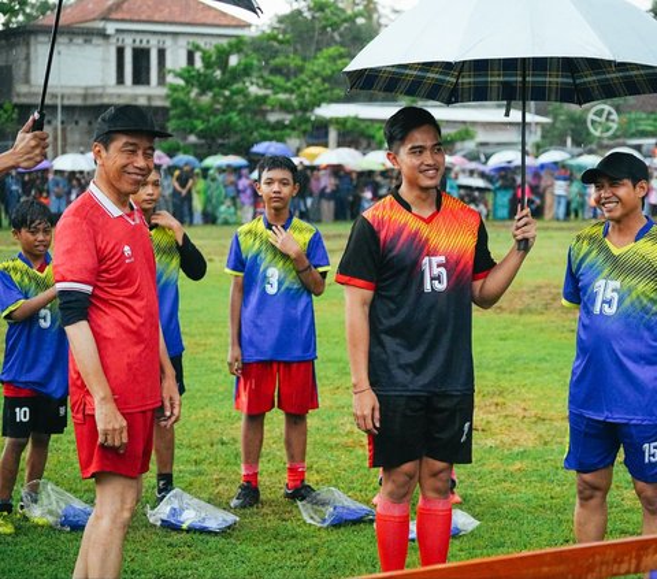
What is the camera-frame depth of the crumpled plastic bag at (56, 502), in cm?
712.1
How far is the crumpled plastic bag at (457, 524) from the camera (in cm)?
697.7
